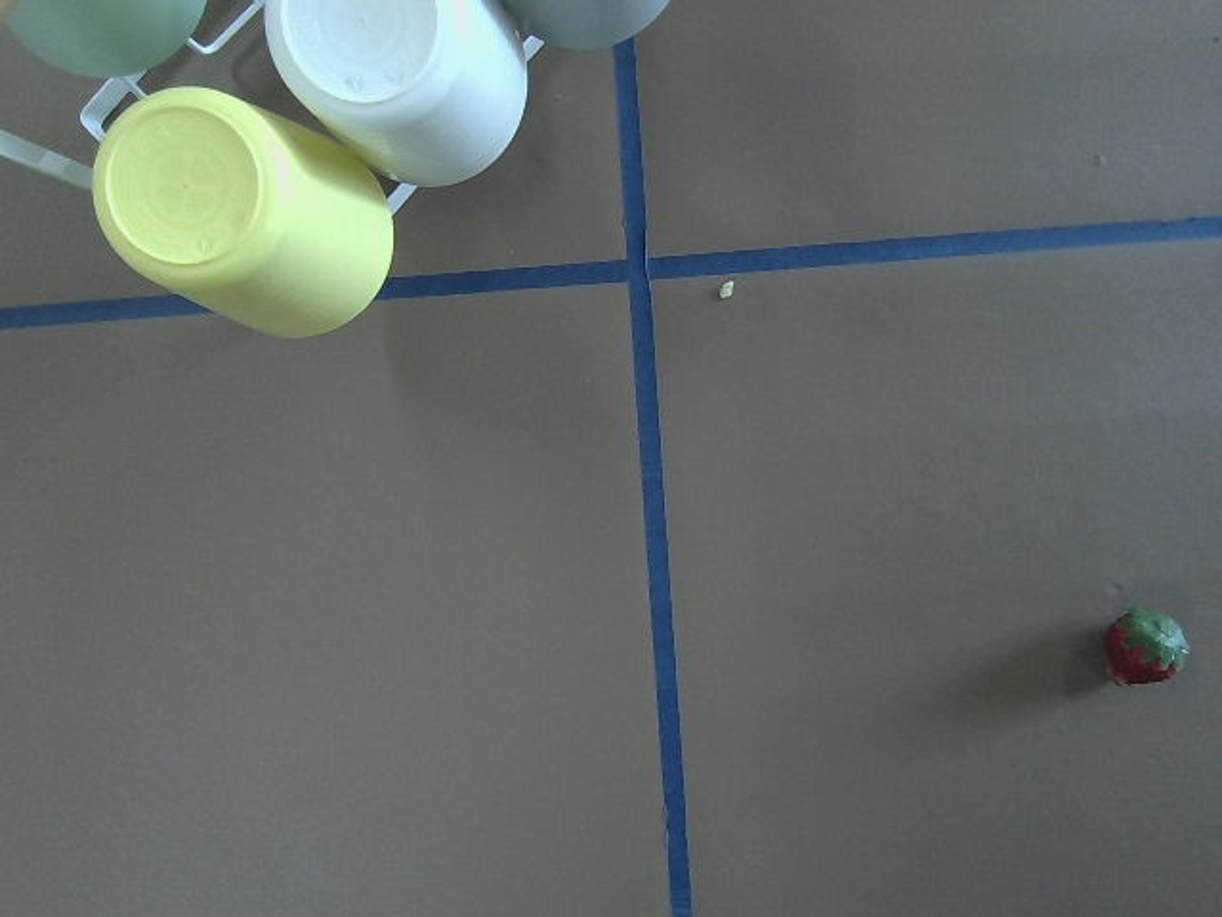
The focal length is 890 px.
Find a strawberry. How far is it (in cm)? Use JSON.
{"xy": [1148, 648], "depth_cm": 37.4}
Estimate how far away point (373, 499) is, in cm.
41.1
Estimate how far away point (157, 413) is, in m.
0.412
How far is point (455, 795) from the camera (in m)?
0.418
